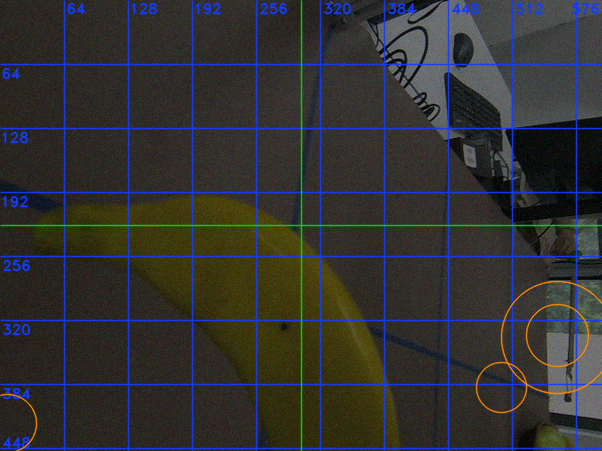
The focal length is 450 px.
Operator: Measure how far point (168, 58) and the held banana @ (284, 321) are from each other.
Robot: Estimated: 31.6 centimetres.
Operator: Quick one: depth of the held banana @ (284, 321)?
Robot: It's roughly 13.7 centimetres from the lens.
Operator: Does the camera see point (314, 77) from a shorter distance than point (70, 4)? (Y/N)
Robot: N
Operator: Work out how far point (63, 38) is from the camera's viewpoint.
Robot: 31.4 centimetres.
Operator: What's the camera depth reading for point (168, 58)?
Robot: 38.2 centimetres.
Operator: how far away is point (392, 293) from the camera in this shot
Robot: That's 64.7 centimetres.
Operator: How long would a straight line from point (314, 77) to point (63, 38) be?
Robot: Looks like 29.6 centimetres.
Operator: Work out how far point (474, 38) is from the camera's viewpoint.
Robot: About 142.5 centimetres from the camera.
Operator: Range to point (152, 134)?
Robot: The depth is 36.4 centimetres.
